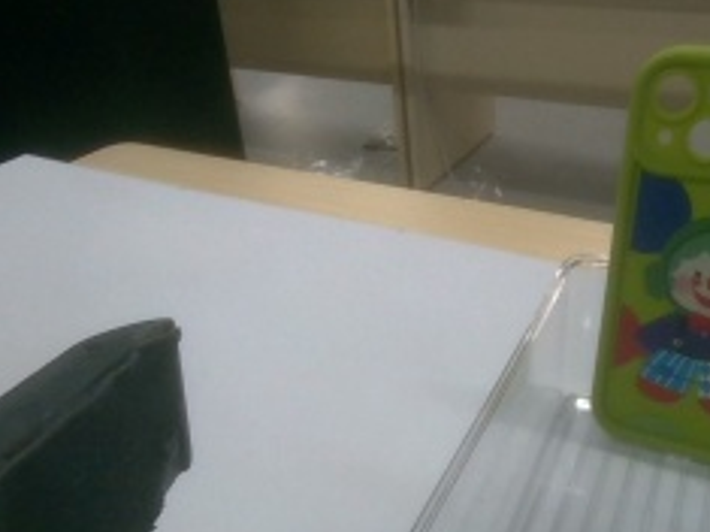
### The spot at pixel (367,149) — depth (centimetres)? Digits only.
227.8

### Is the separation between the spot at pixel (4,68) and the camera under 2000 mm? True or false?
True.

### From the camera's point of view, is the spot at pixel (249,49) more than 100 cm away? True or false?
True.

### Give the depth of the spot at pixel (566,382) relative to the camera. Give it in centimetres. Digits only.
30.0

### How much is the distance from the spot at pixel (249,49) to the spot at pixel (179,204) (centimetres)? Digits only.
165.3

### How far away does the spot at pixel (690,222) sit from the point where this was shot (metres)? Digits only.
0.218

